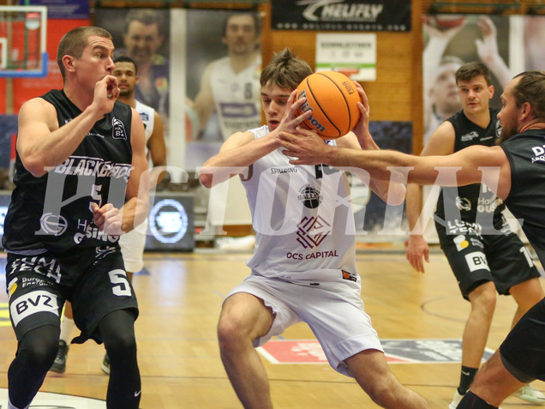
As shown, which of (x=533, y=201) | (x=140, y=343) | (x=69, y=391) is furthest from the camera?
(x=140, y=343)

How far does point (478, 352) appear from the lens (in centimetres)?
979

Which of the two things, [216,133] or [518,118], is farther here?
[216,133]

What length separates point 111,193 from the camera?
25.2 feet

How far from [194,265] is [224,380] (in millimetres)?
13898

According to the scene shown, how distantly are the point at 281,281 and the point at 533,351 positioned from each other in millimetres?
1516

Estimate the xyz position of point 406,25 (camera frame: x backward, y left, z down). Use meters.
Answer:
(-32.36, -3.06, -4.09)

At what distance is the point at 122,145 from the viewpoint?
7537 millimetres

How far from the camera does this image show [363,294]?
1945 cm

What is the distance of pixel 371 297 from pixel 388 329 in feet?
14.0

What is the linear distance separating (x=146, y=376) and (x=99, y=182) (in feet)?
12.7

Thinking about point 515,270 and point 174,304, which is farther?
point 174,304

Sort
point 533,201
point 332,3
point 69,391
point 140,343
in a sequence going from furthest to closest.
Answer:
1. point 332,3
2. point 140,343
3. point 69,391
4. point 533,201

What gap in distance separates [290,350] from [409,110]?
20701 mm

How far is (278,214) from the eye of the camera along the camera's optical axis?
759 centimetres

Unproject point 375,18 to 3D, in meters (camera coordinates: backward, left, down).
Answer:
(-32.14, -2.34, -4.22)

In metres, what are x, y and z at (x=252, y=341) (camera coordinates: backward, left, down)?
(-6.96, 0.10, 0.67)

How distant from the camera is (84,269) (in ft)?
23.6

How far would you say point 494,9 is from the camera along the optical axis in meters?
32.6

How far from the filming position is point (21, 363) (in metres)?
6.41

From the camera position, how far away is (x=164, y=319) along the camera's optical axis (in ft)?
51.1

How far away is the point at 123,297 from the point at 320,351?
596 cm

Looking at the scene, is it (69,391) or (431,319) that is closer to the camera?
(69,391)
